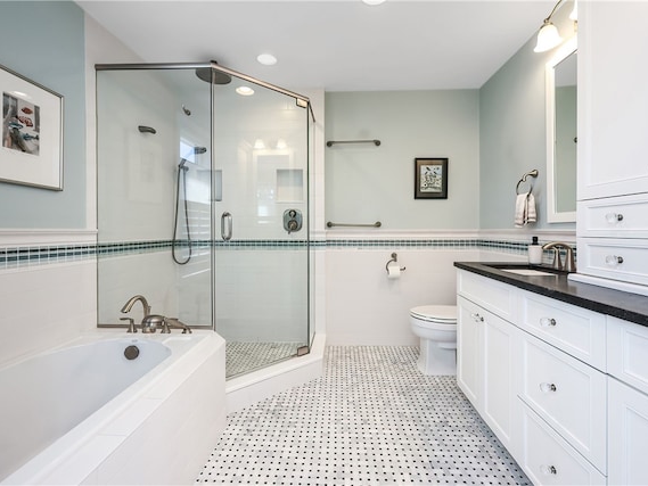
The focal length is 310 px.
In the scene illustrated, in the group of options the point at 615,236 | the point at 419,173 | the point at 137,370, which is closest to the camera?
the point at 615,236

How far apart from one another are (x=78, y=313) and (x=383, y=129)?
2633 mm

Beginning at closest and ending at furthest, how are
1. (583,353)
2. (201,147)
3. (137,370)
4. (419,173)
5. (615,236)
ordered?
(583,353)
(615,236)
(137,370)
(201,147)
(419,173)

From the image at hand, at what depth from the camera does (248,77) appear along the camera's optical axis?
216 centimetres

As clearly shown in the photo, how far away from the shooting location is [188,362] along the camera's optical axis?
139 centimetres

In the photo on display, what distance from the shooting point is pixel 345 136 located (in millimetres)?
2872

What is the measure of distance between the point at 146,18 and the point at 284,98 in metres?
0.98

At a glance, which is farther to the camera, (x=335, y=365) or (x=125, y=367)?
(x=335, y=365)

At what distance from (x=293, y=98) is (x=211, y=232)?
1248 millimetres

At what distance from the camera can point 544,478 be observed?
113 cm

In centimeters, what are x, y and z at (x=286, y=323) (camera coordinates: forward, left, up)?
(259, 31, -67)

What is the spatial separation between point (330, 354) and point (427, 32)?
2.49m

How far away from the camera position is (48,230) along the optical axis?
5.13 feet

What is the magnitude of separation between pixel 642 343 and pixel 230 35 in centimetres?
246

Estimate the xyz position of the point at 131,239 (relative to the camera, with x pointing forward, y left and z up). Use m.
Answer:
(2.18, 1.34, 0.02)

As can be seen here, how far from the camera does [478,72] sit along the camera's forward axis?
2501mm

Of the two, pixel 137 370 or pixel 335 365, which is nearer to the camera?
pixel 137 370

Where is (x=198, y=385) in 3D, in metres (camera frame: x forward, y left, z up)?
(1.39, 0.56, -0.63)

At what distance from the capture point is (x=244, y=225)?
2.54 metres

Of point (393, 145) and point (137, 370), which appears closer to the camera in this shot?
point (137, 370)

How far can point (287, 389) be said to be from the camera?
208cm

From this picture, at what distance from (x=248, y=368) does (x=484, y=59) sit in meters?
2.78

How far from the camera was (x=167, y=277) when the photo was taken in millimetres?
2442
